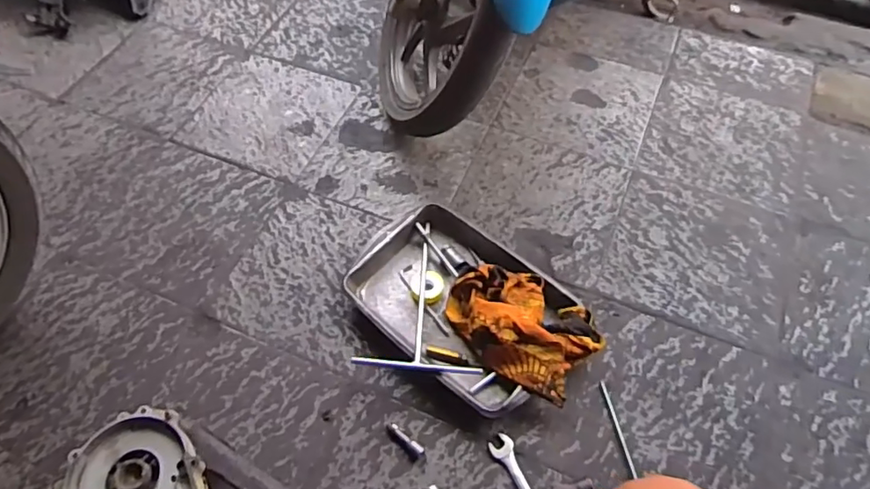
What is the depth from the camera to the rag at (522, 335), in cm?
90.3
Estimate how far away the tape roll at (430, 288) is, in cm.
96.4
